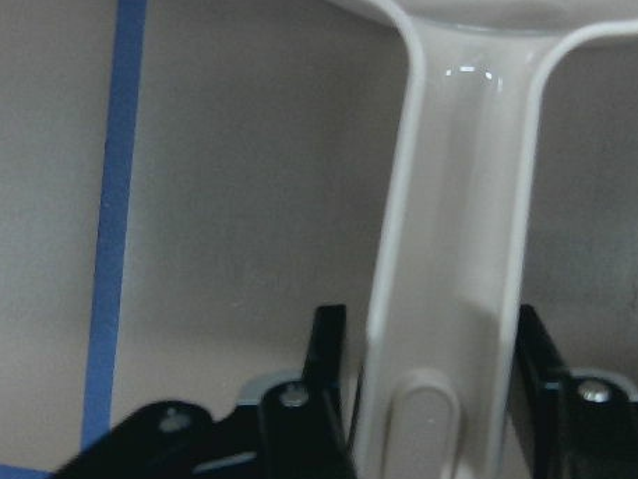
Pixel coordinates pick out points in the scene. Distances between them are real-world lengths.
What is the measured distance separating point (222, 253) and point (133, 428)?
0.383 ft

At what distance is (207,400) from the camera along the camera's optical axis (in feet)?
0.713

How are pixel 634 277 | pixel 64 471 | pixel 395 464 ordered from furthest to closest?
pixel 634 277 → pixel 395 464 → pixel 64 471

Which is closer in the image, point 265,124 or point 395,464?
point 395,464

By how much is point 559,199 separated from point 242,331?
0.368 feet

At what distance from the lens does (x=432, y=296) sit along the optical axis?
0.149 metres

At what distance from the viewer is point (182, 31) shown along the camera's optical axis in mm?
219

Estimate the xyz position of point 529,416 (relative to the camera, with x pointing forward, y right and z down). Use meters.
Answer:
(0.118, 0.039, 0.033)

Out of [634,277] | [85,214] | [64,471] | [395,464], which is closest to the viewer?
[64,471]

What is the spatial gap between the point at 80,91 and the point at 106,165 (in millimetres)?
27

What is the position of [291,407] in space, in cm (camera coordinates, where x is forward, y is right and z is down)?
(10.5, -0.4, 2.7)

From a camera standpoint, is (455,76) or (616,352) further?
(616,352)

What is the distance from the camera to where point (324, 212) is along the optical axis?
0.213 meters

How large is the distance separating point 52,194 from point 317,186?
90 millimetres

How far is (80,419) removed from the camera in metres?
0.224

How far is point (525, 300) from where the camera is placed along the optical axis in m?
0.205

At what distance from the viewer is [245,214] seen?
0.710 ft

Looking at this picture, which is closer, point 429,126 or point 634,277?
point 429,126

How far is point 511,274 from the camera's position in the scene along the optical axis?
5.50 inches

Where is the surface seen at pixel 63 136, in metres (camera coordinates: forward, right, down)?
(0.224, -0.086, -0.035)

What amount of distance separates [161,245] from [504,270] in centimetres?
12.2

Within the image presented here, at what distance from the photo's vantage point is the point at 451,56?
156 millimetres

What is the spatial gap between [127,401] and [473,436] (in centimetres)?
12.7
